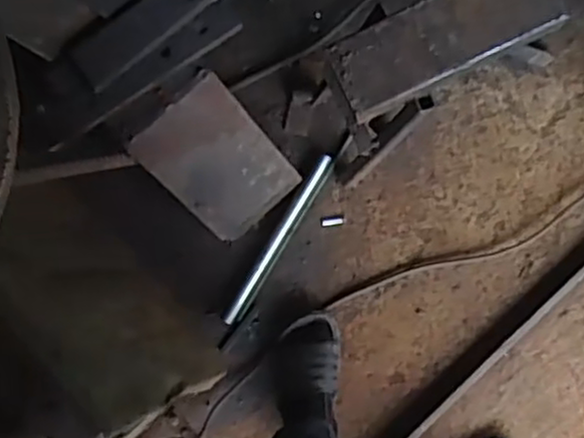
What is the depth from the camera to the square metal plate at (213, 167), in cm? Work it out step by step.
Edges: (165, 107), (265, 216)
Physical size across the line of sight ≈ 21.3 cm
Size in pixels = √((265 − 165)² + (216 − 107)²) = 148 px
Focal length ≈ 720 px
Distance from the camera = focal length × physical size ÷ size in pixels = 720 × 21.3 ÷ 148 = 103.6 cm
